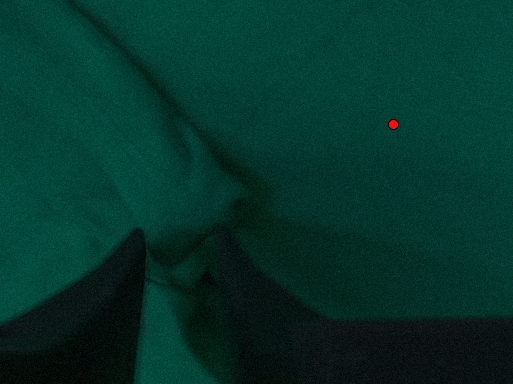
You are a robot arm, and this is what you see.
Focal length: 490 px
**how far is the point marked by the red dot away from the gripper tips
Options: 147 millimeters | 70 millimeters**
70 millimeters

